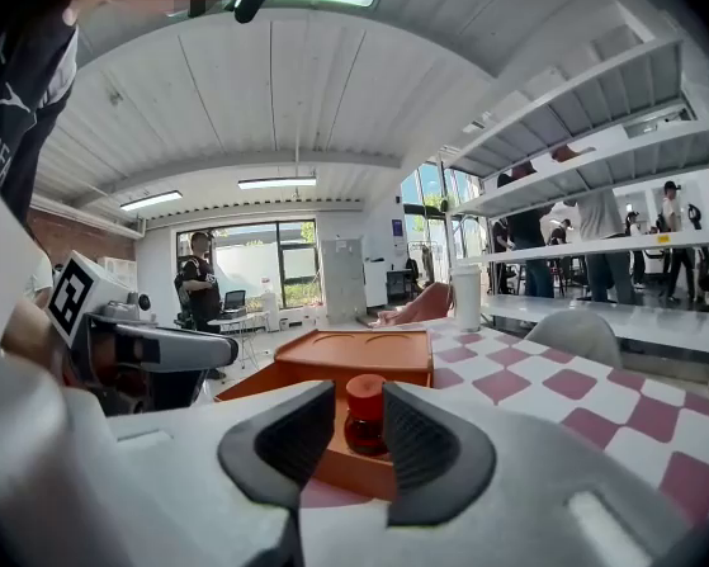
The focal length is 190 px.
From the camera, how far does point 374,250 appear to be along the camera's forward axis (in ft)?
15.540

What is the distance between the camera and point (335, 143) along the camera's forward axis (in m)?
2.403

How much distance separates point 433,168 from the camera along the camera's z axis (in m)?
5.813

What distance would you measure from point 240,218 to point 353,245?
274.2 cm

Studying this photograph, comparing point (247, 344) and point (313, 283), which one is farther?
point (313, 283)

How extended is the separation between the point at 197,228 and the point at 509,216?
577.8 centimetres

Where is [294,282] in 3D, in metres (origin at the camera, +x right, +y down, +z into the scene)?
(-1.433, -0.035, 4.510)

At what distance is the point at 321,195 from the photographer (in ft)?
13.481

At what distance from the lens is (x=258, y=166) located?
2.335 meters

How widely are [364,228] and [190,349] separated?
4.791 meters

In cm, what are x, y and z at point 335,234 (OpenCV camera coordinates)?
(-45.5, -118.2, 449.9)

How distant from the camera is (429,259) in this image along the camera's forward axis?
5.350 meters

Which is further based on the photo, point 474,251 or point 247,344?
point 474,251

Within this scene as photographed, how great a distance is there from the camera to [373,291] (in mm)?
4231

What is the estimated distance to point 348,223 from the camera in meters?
4.584

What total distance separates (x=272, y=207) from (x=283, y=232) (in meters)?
0.658

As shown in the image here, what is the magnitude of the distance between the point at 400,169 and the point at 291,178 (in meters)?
1.757

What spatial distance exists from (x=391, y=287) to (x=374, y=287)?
2.163ft

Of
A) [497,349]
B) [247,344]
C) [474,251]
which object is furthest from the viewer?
[474,251]

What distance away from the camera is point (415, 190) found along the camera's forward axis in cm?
547.2

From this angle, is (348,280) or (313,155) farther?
(348,280)

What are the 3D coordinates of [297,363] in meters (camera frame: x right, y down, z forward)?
(-0.087, 0.121, 0.273)

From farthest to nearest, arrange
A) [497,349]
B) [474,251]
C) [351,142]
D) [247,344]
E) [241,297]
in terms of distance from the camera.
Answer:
[474,251] → [241,297] → [247,344] → [351,142] → [497,349]
